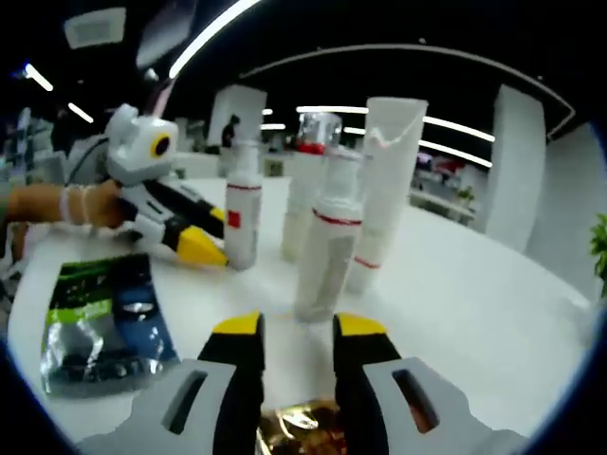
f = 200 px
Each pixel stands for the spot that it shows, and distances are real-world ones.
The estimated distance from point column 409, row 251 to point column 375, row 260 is 18.6cm.
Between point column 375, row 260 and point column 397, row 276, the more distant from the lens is point column 397, row 276.
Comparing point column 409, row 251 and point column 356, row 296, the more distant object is point column 409, row 251.
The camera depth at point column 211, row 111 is 408.5cm.
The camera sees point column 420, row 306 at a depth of 17.0cm.
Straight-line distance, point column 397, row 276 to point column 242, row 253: 18.5cm.
